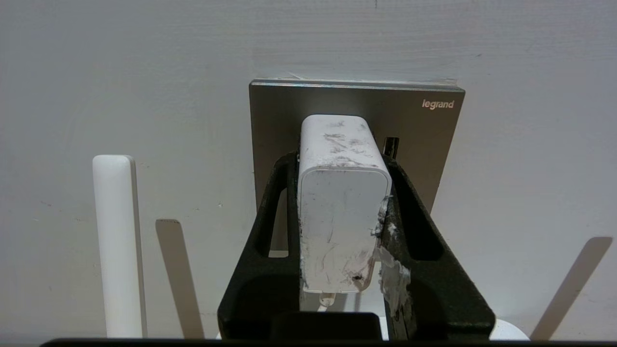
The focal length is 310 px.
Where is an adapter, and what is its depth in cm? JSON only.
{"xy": [342, 211], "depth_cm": 10.2}
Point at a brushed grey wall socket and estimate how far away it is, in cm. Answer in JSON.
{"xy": [433, 145], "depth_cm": 13.6}
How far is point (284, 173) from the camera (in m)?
0.116
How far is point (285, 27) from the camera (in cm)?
12.0
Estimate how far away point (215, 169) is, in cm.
14.9
